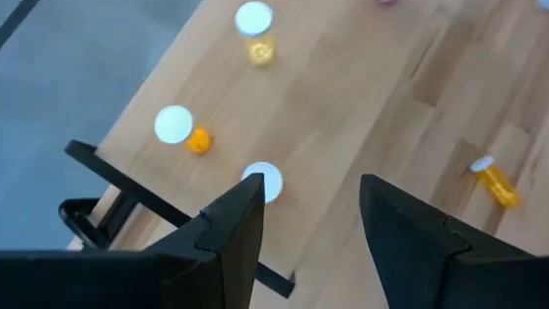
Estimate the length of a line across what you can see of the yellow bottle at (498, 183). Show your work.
True span ≈ 7.0 cm
Endpoints: (478, 160), (517, 204)
Apparent span = sqrt((517 - 478)^2 + (204 - 160)^2) = 59 px
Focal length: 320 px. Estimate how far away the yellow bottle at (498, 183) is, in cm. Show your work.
Depth = focal length * true span / apparent span = 320 * 7.0 / 59 = 38.0 cm
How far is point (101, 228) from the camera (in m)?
0.387
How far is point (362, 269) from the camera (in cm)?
38.4
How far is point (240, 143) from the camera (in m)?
0.273
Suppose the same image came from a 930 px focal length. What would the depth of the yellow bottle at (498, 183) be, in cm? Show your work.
Depth = focal length * true span / apparent span = 930 * 7.0 / 59 = 110.3 cm
